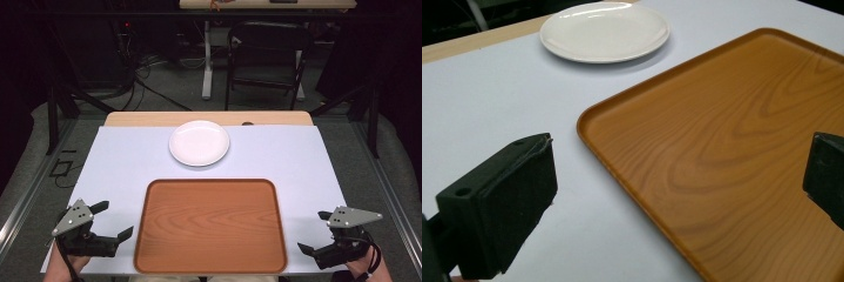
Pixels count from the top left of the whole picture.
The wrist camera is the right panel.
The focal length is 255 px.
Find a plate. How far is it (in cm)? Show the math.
Pixel: (604, 31)
Edges: (539, 32), (669, 32)
Size in the image = 669 - 539 = 130 px
Physical size ≈ 19.7 cm
Distance from the camera = focal length * physical size / size in the image = 255 * 19.7 / 130 = 38.6 cm
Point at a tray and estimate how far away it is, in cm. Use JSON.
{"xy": [742, 134], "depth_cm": 27.2}
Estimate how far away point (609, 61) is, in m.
0.339
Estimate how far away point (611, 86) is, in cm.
32.4
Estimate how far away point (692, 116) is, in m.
0.288
